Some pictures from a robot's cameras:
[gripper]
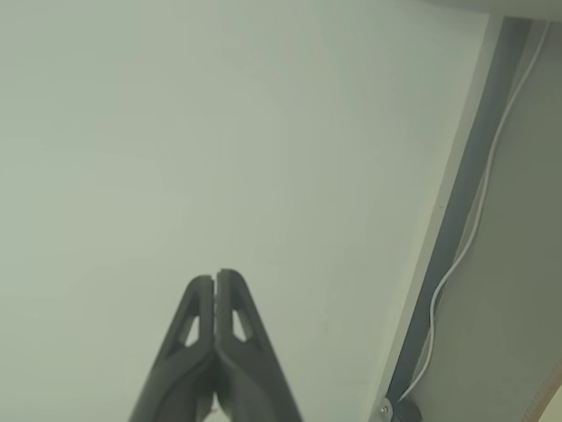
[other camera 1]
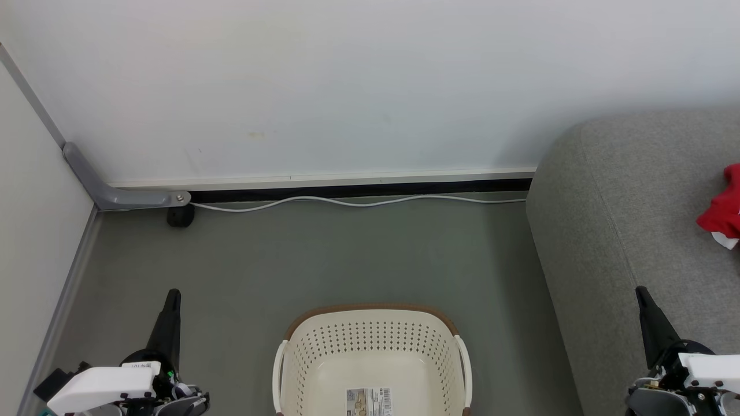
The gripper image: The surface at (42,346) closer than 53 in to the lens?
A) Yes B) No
A)

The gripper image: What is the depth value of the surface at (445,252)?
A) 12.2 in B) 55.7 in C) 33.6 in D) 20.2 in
C)

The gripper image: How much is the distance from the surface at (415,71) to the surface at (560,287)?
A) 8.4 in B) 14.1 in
B)

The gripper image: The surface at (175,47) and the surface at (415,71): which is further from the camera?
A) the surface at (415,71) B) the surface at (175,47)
A)

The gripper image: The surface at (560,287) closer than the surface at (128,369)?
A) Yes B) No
A)

